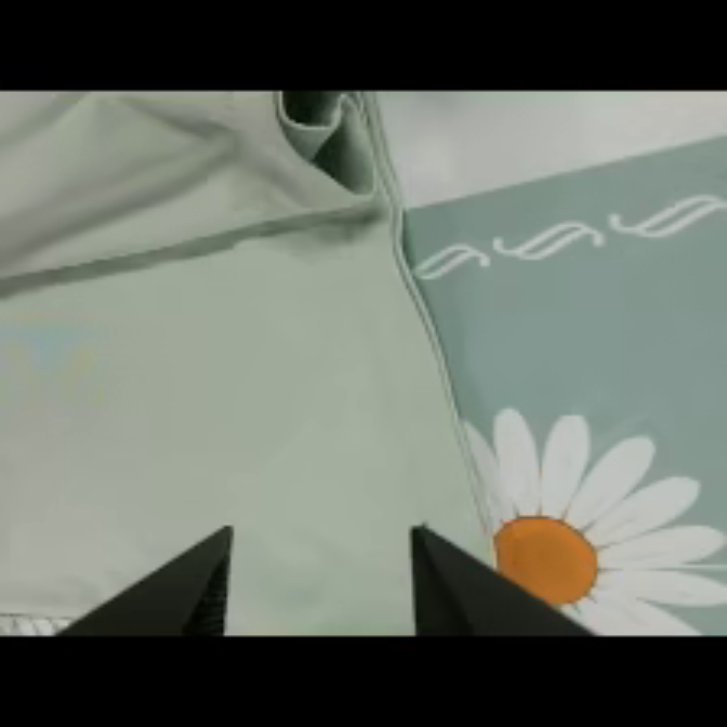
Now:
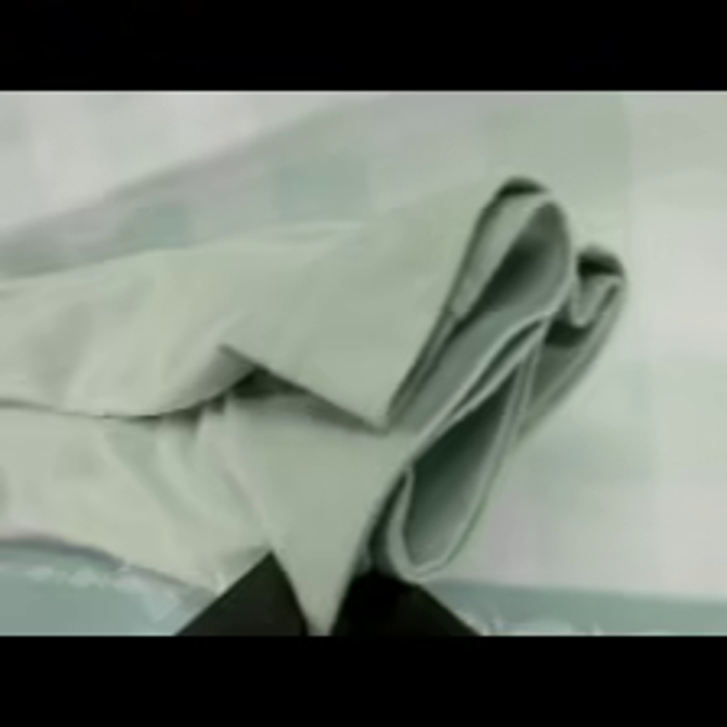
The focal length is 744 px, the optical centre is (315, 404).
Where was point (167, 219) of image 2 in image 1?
out of view
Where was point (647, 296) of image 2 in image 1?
out of view
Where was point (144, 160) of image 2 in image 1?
out of view
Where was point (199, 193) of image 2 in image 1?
out of view
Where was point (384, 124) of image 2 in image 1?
out of view
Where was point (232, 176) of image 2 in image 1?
out of view
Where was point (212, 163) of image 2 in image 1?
out of view
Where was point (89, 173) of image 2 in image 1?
out of view
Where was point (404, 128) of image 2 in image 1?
out of view
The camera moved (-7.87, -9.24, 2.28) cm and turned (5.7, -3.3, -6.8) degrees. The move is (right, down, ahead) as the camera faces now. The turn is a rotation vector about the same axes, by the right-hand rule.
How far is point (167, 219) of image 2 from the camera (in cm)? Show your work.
Match in image 1: out of view, so can't triangulate
Depth by eye ≈ 28.9 cm
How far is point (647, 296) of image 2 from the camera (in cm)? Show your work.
Match in image 1: out of view, so can't triangulate
Depth by eye ≈ 21.1 cm
